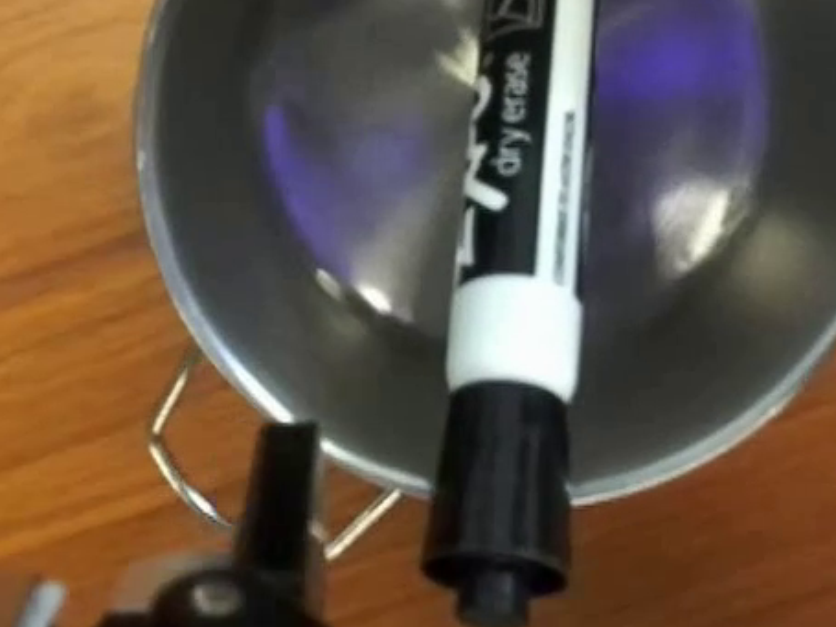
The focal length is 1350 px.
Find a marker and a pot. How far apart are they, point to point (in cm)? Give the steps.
Marker: at (531, 100), depth ≈ 20.0 cm
Pot: at (833, 120), depth ≈ 19.8 cm
Offset across the image ≈ 4.4 cm
Depth offset = 20.0 − 19.8 = 0.2 cm
Straight-line distance = √(offset across the image² + depth offset²) = √(4.4² + 0.2²) = 4.4 cm
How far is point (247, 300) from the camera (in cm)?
20.4
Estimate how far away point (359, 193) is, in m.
0.235
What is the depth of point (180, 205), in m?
0.188
